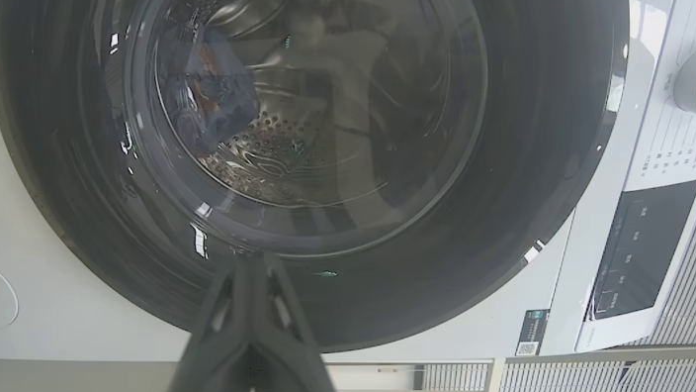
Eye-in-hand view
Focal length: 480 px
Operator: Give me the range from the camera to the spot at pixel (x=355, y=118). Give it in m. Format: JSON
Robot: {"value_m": 0.441}
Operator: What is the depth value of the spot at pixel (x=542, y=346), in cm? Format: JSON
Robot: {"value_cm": 54.8}
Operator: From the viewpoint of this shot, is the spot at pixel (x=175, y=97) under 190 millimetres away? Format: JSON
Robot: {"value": false}
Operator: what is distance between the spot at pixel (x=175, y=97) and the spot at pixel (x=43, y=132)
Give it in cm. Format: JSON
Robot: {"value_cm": 11.6}
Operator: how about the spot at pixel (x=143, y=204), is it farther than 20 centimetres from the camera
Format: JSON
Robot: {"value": true}
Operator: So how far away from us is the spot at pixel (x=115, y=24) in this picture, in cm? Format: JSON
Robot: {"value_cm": 34.8}
